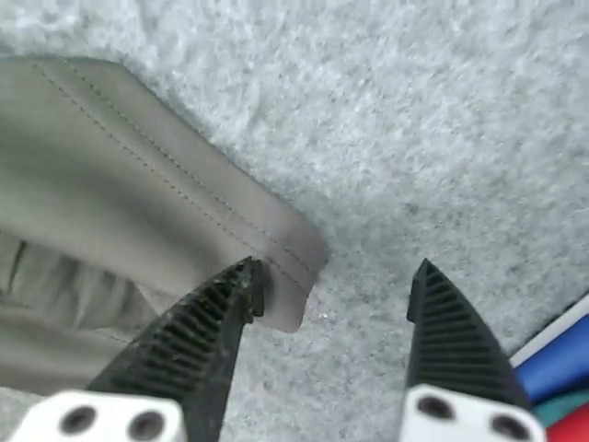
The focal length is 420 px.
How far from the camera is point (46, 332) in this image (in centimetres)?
16.3

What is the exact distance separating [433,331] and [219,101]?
0.298 feet

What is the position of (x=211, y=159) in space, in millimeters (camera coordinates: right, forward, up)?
(-26, 140, 19)

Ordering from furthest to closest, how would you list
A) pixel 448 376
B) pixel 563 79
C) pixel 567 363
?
pixel 567 363 → pixel 563 79 → pixel 448 376

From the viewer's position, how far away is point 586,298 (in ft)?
0.521

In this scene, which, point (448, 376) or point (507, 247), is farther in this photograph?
point (507, 247)

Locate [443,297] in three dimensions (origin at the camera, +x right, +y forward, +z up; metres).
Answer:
(0.040, 0.109, -0.021)

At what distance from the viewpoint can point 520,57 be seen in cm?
12.4

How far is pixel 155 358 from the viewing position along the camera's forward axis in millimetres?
90

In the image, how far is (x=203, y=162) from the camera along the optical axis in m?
0.139

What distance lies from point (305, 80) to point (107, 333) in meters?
0.121

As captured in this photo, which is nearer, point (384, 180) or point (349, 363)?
point (384, 180)

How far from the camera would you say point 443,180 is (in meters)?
0.142

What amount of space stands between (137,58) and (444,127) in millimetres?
98

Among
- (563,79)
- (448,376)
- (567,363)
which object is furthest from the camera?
(567,363)

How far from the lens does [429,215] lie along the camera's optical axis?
148mm

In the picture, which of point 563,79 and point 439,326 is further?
point 563,79

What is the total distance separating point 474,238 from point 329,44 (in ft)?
0.279

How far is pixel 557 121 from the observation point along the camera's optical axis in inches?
5.20

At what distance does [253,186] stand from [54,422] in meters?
0.089

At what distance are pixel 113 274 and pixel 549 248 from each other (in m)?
0.159

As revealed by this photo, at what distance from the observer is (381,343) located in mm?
176

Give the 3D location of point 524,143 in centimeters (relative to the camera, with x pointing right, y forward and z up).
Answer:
(7.6, 13.5, 2.4)
